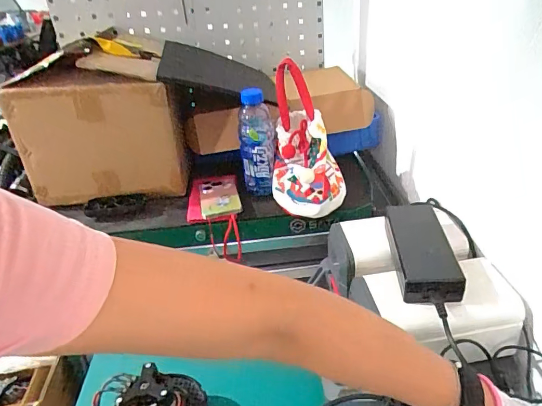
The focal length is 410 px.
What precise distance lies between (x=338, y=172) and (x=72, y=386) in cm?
74.8

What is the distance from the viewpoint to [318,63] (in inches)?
42.88

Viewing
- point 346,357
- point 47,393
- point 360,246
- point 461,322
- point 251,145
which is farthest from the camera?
point 47,393

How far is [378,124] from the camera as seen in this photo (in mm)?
937

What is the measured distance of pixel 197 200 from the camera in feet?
2.660

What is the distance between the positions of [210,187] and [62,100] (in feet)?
0.983

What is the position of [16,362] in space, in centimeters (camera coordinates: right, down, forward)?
(-65.7, 41.4, 112.1)

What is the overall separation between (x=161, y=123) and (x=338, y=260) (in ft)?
1.373

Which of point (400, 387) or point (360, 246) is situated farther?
point (360, 246)

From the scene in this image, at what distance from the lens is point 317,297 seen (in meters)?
0.303

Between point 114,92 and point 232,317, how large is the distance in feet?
1.987

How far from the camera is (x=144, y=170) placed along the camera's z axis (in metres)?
0.832

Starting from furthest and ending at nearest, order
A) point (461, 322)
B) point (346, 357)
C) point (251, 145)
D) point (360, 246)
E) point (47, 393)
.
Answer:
point (47, 393) → point (251, 145) → point (360, 246) → point (461, 322) → point (346, 357)

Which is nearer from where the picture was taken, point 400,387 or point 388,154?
point 400,387

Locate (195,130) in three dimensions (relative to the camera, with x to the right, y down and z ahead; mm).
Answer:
(-159, -154, 880)

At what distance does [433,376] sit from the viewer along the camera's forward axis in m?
0.303

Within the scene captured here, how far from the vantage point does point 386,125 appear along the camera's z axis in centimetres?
93.1

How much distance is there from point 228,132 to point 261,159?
0.102 m

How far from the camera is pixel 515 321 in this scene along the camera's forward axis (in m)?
0.463

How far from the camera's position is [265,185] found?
804 millimetres

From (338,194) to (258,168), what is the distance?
165 millimetres

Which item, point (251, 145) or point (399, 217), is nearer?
point (399, 217)

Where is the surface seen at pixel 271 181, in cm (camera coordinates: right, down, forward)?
(0.2, -4.1, 79.9)
